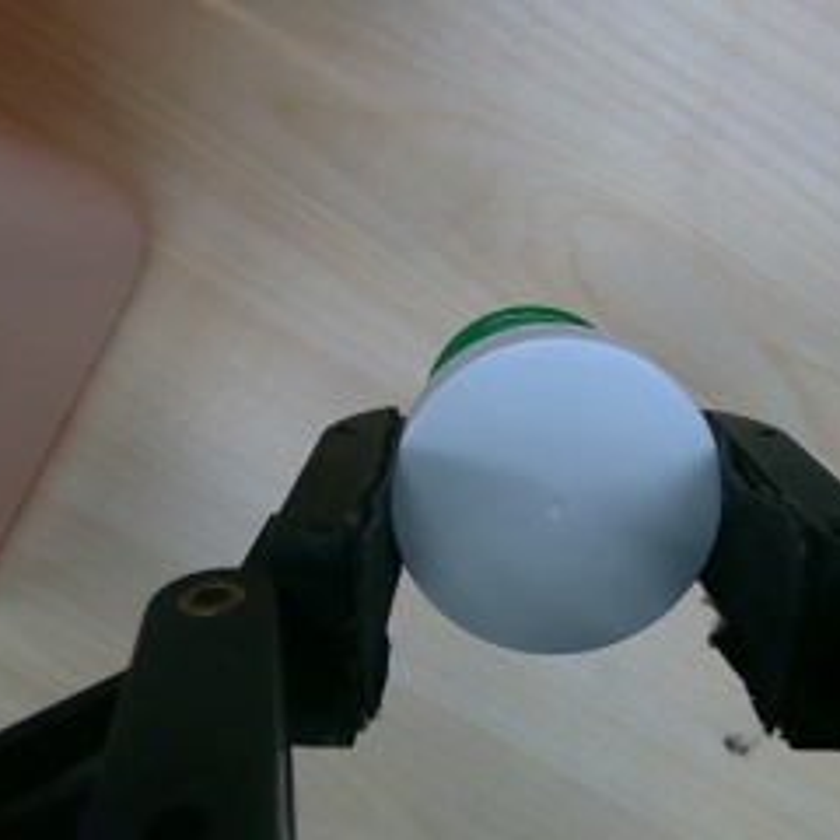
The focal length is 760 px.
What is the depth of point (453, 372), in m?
0.088
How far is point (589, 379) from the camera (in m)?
0.087
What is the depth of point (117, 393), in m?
0.223
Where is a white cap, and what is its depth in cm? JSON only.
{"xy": [558, 463], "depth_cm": 8.8}
